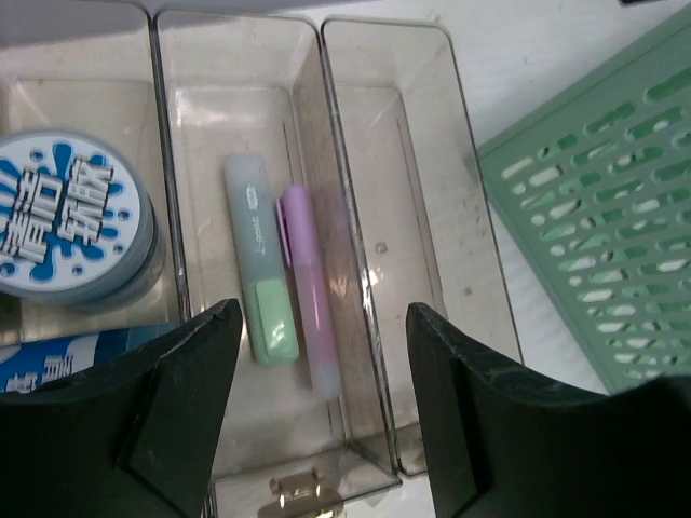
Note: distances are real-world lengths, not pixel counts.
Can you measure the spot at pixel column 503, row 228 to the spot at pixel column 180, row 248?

22.2cm

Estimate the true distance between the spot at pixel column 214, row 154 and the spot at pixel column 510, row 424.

22.4cm

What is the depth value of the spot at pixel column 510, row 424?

6.1cm

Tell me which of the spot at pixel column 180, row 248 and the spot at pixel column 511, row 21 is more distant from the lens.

the spot at pixel column 511, row 21

